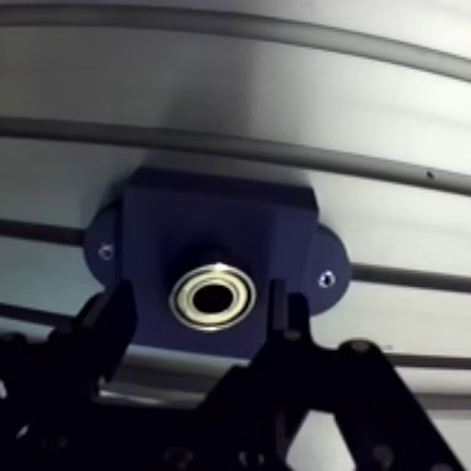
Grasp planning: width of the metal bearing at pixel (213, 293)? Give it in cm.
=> 3.4cm.
